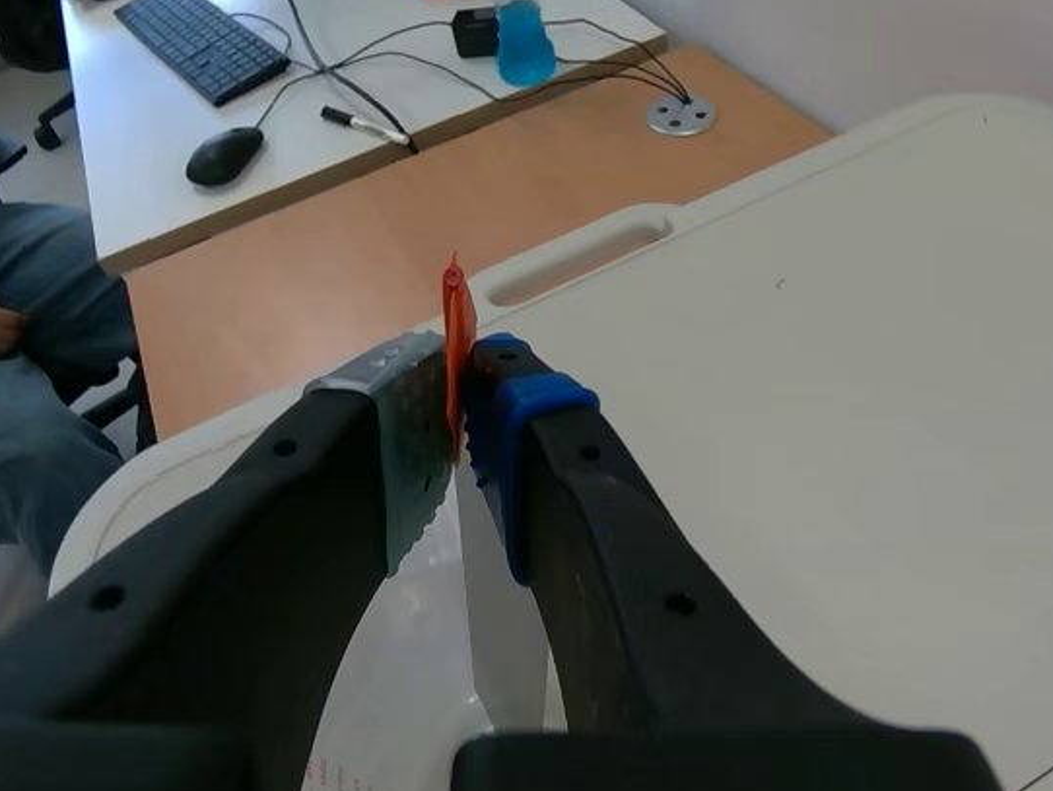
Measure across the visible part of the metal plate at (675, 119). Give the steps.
True size ~ 7.2 cm
Opposite edges: (647, 115), (715, 115)
Size in the image = 715 - 647 = 68 px
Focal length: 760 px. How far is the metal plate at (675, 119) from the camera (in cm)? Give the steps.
Distance = focal length * true size / size in the image = 760 * 7.2 / 68 = 80.5 cm
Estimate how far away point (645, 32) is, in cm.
91.9
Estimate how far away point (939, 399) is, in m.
0.30
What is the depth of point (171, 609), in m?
0.06
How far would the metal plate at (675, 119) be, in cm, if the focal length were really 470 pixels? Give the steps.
Distance = focal length * true size / size in the image = 470 * 7.2 / 68 = 49.8 cm
